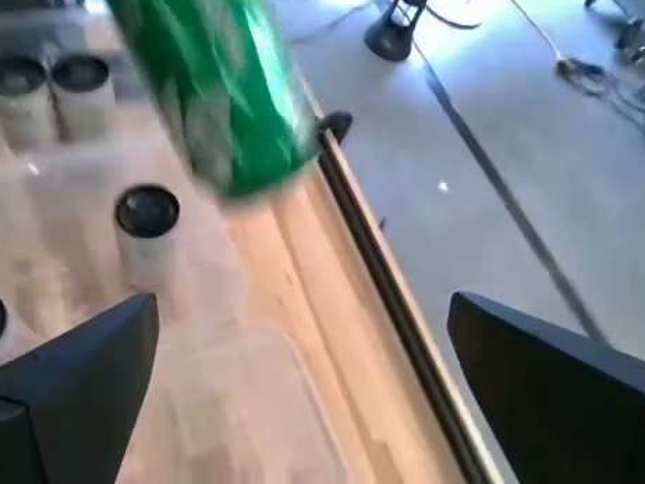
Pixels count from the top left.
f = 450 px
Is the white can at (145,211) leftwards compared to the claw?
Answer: Yep.
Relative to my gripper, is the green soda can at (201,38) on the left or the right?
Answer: left
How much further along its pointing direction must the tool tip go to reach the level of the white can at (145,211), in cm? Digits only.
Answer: 26.4
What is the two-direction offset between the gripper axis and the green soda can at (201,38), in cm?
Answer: left 3.6, then up 6.5
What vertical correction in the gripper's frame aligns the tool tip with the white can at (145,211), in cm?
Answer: down 5.9
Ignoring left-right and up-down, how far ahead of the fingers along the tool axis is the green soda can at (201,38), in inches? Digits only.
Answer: 3.7
